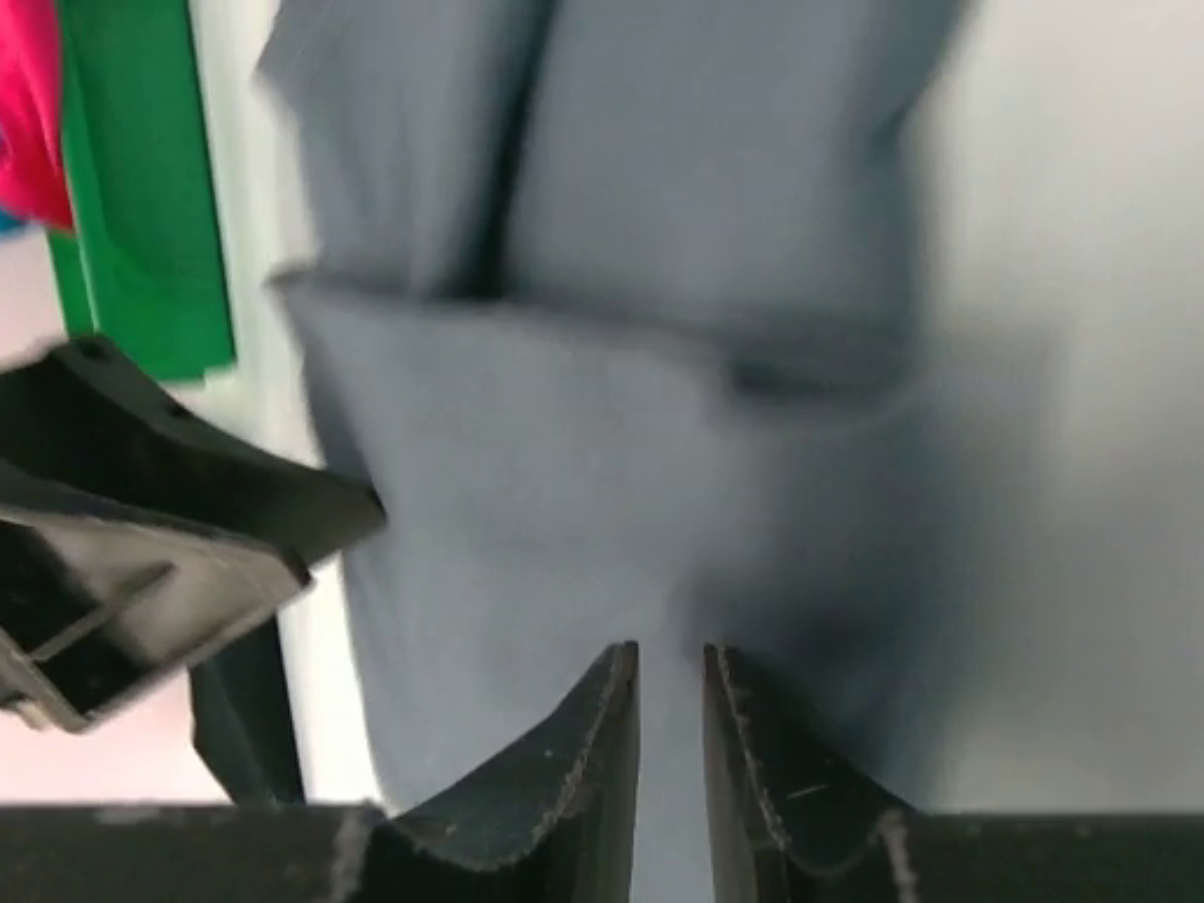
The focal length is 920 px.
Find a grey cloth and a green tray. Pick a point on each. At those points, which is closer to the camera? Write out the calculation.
Grey cloth: at (669, 457), depth ≈ 15.6 cm
Green tray: at (150, 267), depth ≈ 43.0 cm
Depths: 15.6 < 43.0
Closer to the camera: grey cloth
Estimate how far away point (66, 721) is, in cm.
25.7
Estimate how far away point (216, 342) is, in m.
0.46
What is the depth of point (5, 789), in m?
0.74
